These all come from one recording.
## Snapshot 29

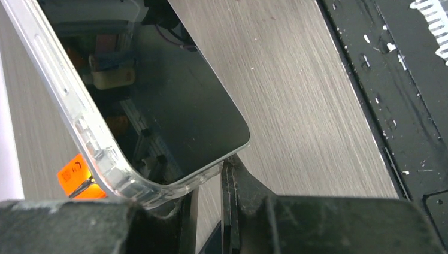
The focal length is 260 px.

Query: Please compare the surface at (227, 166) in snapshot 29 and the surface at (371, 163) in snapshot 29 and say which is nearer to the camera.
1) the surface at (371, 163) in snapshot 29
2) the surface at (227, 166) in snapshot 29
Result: 2
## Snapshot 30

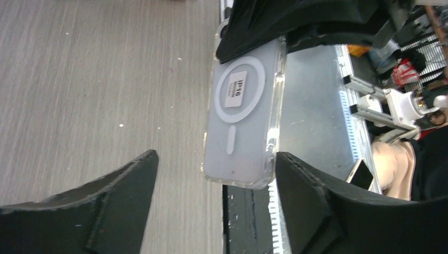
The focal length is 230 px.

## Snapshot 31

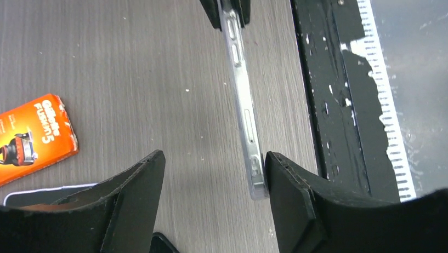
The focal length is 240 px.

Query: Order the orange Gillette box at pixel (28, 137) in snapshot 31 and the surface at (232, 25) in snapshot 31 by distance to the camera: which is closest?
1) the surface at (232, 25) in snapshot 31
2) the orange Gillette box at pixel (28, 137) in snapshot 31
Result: 1
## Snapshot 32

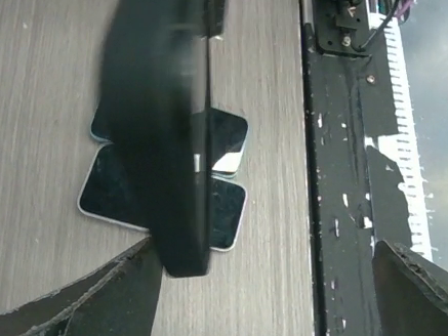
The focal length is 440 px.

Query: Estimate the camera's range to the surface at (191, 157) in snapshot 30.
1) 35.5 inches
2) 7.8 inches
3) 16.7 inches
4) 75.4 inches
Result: 3
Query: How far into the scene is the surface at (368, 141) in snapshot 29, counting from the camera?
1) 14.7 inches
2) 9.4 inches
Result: 1
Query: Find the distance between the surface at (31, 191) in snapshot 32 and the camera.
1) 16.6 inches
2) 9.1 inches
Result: 1
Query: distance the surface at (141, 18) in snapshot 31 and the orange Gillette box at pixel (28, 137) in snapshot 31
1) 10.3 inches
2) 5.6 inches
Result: 1
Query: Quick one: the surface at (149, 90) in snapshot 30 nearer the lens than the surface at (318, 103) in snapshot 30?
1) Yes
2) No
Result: 1
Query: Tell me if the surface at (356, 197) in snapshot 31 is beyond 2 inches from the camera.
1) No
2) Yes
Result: 2
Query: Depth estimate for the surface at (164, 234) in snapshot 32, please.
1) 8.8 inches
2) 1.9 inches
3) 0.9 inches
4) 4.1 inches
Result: 4
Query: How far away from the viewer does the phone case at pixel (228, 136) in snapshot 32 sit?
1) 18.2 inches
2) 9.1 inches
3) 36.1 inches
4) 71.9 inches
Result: 1
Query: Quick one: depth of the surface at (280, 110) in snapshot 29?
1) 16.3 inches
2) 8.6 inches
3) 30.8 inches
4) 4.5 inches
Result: 1
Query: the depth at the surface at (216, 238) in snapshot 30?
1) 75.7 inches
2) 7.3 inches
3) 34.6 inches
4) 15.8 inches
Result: 4
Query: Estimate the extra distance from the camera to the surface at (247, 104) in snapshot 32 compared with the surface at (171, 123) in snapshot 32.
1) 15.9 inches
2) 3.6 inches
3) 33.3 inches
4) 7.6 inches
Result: 1
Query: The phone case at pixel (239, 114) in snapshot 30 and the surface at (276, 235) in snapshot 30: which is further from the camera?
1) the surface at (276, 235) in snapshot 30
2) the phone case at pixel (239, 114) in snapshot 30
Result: 1
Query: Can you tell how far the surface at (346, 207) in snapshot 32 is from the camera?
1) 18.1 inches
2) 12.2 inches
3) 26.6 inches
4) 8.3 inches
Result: 1
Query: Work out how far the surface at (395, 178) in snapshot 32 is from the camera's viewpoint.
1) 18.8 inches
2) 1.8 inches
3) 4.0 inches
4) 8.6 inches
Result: 1
